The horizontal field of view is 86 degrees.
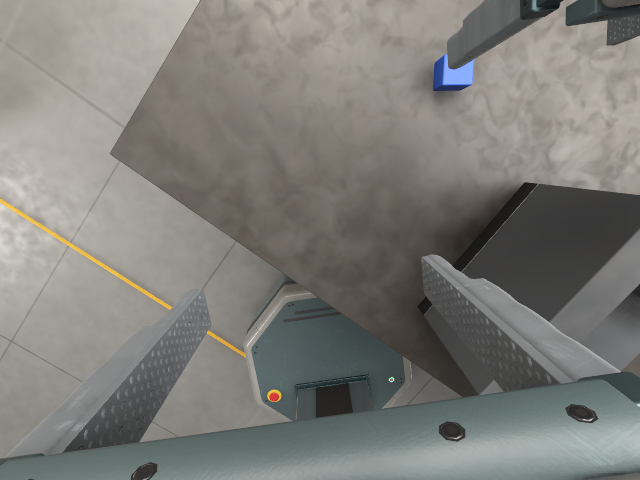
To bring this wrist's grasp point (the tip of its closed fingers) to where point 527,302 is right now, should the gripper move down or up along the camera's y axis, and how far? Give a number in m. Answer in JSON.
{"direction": "down", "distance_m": 0.034}

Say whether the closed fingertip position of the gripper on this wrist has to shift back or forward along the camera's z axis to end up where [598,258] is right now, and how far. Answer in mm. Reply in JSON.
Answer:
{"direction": "forward", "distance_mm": 110}

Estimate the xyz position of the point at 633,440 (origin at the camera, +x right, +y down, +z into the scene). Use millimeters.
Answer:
(52, 33, 57)

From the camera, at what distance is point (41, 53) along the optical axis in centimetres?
116.3

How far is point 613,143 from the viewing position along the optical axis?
1.599ft

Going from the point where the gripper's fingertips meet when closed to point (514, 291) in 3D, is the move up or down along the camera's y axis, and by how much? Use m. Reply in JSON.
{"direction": "down", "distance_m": 0.026}

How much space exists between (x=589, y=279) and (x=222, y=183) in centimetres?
43.8

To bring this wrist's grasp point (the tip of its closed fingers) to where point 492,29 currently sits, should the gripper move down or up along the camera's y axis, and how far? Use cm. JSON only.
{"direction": "up", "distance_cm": 16.0}

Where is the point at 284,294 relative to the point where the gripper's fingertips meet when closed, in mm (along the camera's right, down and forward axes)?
(-110, 144, 901)

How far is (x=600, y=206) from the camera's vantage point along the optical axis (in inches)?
13.83

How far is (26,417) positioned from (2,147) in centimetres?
113.0

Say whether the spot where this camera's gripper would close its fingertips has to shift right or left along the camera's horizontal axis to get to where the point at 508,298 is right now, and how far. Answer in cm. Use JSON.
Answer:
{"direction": "right", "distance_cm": 7.7}

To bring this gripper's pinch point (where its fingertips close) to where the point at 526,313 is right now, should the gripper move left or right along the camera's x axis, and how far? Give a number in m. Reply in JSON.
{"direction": "right", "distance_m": 0.076}

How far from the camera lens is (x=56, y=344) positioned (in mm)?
1409

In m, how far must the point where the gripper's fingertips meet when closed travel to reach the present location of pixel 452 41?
0.233

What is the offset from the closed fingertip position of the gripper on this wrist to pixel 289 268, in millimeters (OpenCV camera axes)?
(-43, 13, 317)

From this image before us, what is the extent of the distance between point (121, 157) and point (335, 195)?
0.997 feet

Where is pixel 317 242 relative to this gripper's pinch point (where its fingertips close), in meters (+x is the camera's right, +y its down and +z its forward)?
(0.000, -0.027, 0.308)

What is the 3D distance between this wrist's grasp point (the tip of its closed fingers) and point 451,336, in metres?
0.288

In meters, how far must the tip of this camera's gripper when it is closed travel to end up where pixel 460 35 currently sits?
0.226
